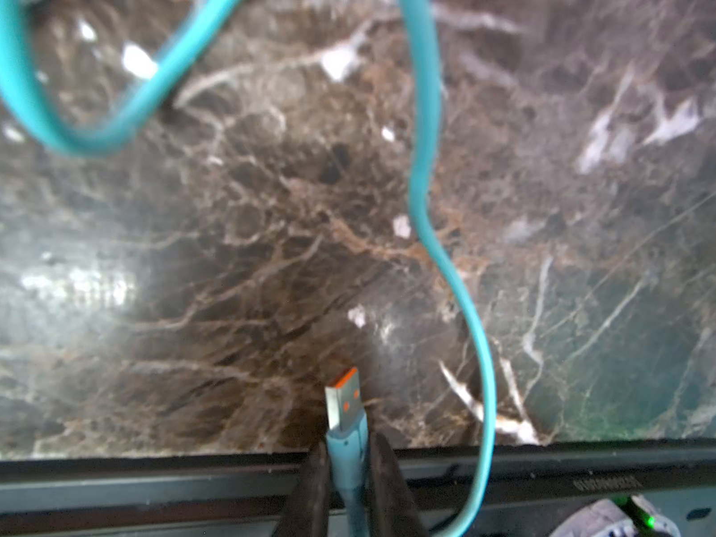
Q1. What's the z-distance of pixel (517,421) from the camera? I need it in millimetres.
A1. It's about 112 millimetres away.

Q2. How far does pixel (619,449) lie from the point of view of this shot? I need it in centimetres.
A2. It's roughly 12.7 centimetres from the lens.

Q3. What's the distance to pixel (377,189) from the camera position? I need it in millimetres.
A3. Its depth is about 80 millimetres.

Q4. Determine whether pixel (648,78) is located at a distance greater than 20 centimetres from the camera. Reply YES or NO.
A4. NO

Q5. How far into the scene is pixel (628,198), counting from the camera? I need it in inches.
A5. Roughly 3.9 inches from the viewpoint.

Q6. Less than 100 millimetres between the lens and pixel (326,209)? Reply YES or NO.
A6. YES

